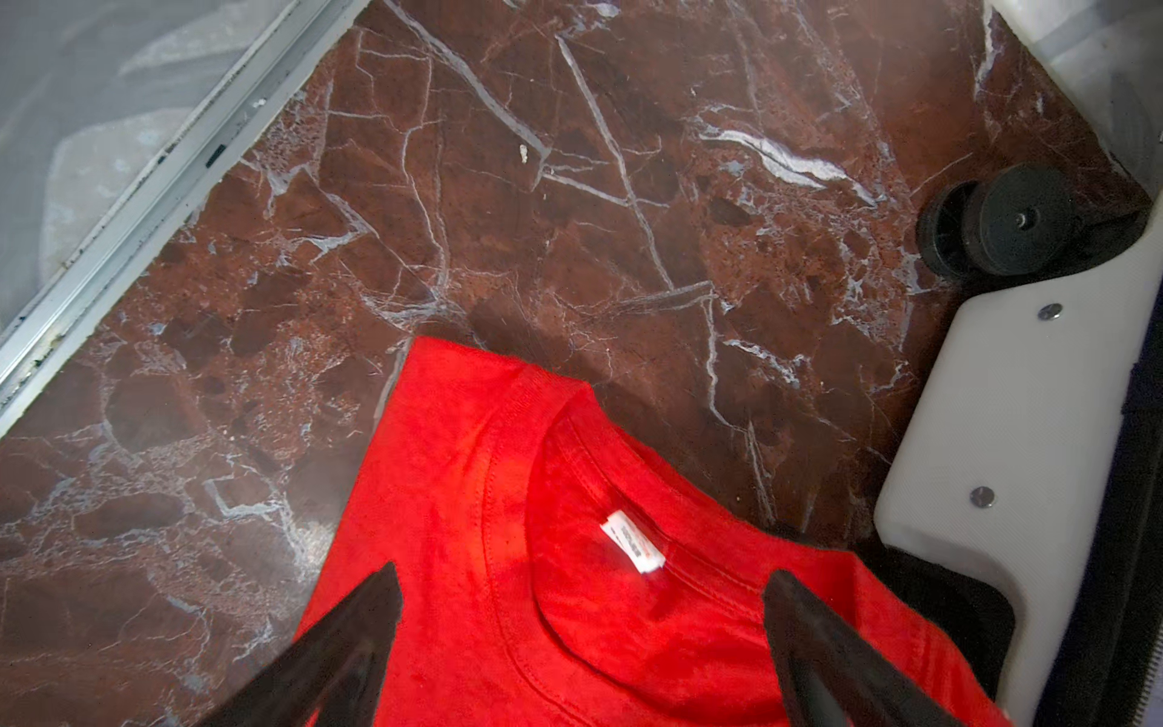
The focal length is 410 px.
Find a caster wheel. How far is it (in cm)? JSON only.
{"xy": [1019, 208], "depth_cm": 22.9}
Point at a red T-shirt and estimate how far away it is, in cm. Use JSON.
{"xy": [539, 634], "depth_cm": 18.3}
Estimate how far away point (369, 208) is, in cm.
20.2
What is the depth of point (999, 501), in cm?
18.6
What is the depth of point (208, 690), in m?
0.187
